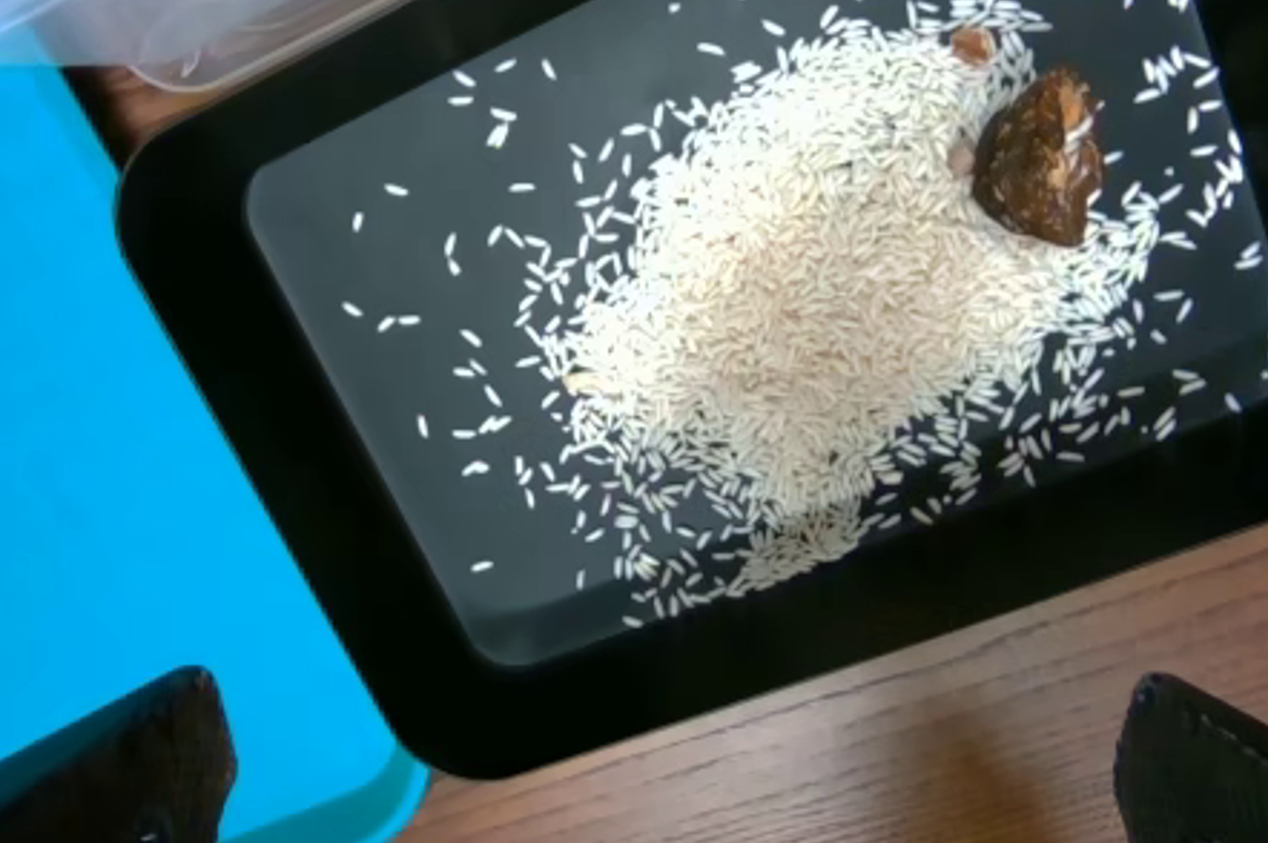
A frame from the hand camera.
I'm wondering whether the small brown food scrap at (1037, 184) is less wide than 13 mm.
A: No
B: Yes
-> A
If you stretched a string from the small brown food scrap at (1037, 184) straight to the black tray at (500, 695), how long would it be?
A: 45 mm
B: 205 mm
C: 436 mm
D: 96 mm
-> B
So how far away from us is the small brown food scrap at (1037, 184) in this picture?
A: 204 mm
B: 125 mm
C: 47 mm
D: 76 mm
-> A
